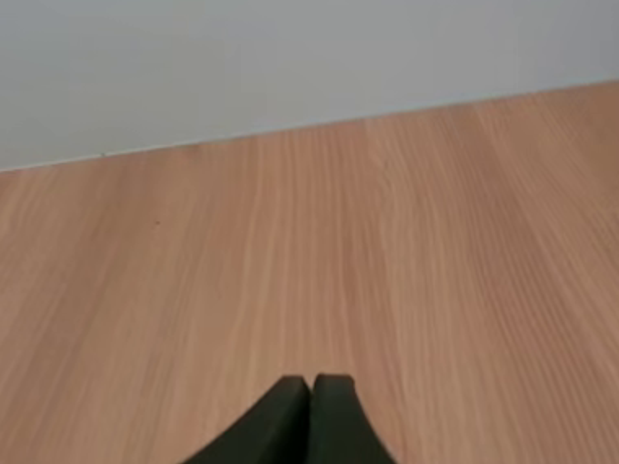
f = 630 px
- Tell me how far into the scene the point at x=297, y=119 sits, measured from the camera. Give it in cm. Format: JSON
- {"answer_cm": 48.7}
- The point at x=246, y=451 or the point at x=51, y=36, which one's closer? Format: JSON
- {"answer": "point at x=246, y=451"}
- How far away does the point at x=614, y=372 sit from the point where this was shot in cm? Format: JSON
- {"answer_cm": 25.3}
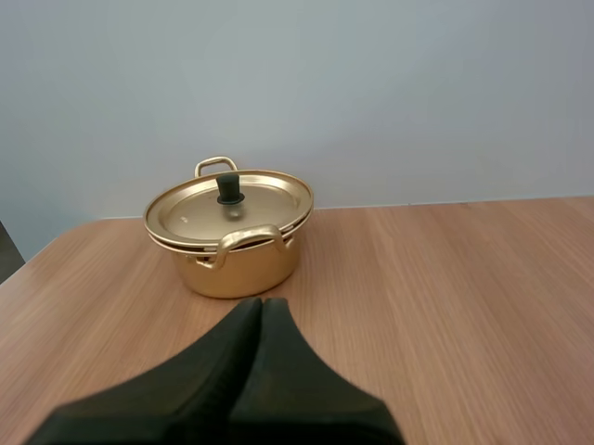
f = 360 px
- Tell me how far into the scene the point at x=140, y=111 sits, measured from the camera. Give it in cm. Format: JSON
- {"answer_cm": 44.5}
- The point at x=382, y=301 or the point at x=519, y=388, which one's closer? Format: JSON
- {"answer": "point at x=519, y=388"}
- How far away does the point at x=264, y=227 sit from the point where this was shot in cm? Format: JSON
- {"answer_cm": 30.9}
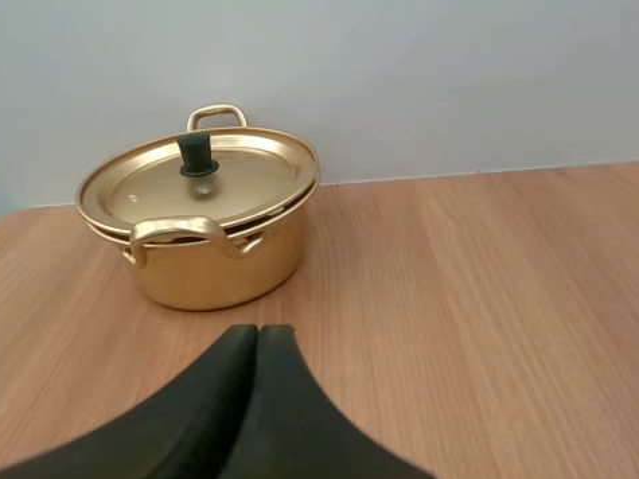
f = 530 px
- Tell me how far into the scene the point at x=532, y=8 sits, measured from the camera. Give it in cm. Format: JSON
- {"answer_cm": 41.4}
- The point at x=444, y=462 or the point at x=421, y=225, which one's closer? Format: JSON
- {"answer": "point at x=444, y=462"}
- How far away does the point at x=561, y=111 sit from the point where this was shot in cm? Format: JSON
- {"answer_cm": 46.4}
